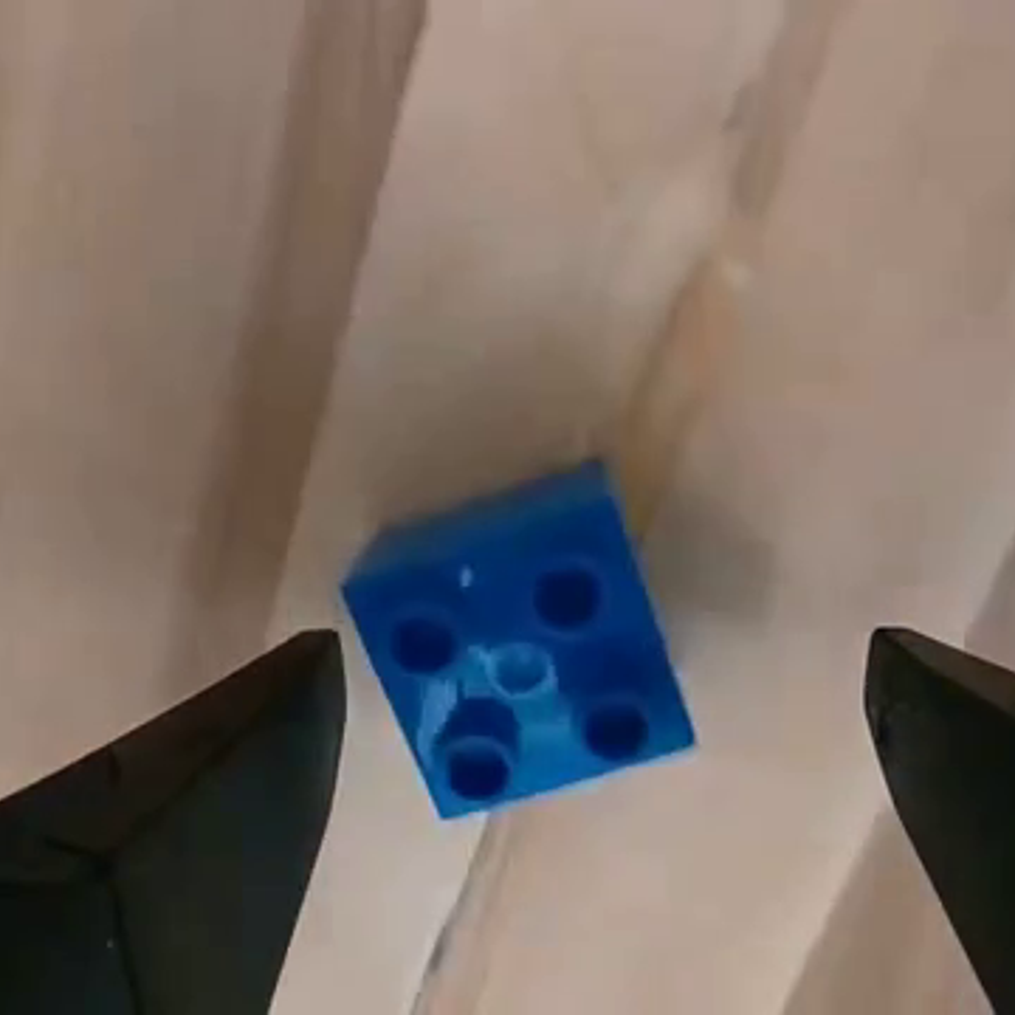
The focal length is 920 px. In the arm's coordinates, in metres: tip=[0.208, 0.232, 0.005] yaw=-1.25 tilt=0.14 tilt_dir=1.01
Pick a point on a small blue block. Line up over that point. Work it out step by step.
Small blue block: at (520, 635)
Where the gripper would land: (621, 665)
Error right in the image ~ -0.011 m
Error up in the image ~ 0.007 m
Image right, in the arm's axes = (cos(yaw), sin(yaw)) = (cos(-1.25), sin(-1.25)) = (0.315, -0.949)
Image up, in the arm's axes = (-sin(yaw), cos(yaw)) = (0.949, 0.315)
Move = error right * image right + error up * image up = -0.011 * (0.315, -0.949) + 0.007 * (0.949, 0.315) = (0.003, 0.013) m
Target = tip + move = (0.208, 0.232) + (0.003, 0.013) = (0.211, 0.245) m
Length of the move = sqrt(0.003**2 + 0.013**2) = 0.013 m
Lined up before moving (within 0.02 m)? 0.013 < 0.02, so yes
